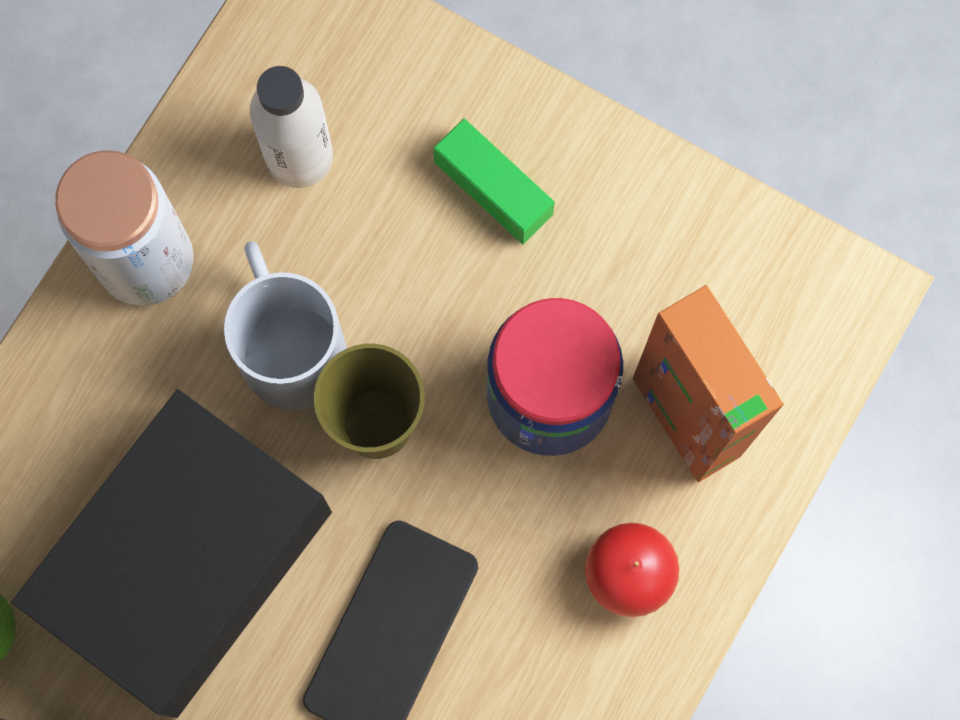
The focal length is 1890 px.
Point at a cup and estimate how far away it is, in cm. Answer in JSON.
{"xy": [369, 399], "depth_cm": 132.4}
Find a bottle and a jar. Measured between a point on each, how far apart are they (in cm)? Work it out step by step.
Bottle: at (291, 128), depth ≈ 125.5 cm
Jar: at (124, 227), depth ≈ 119.7 cm
Difference across the image ≈ 12.2 cm
Depth difference = 125.5 − 119.7 = 5.8 cm
Total distance = √(difference across the image² + depth difference²) = √(12.2² + 5.8²) = 13.5 cm
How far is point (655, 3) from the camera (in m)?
2.37
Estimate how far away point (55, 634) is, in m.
1.21
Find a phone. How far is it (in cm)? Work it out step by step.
Pixel: (392, 627)
Edge pixels: (346, 611), (436, 655)
Span in the image = √((436 − 346)² + (655 − 611)²) = 100 px
Real span ≈ 6.9 cm
Distance = focal length × real span ÷ span in the image = 1890 × 6.9 ÷ 100 = 130.4 cm
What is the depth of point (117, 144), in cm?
232.6
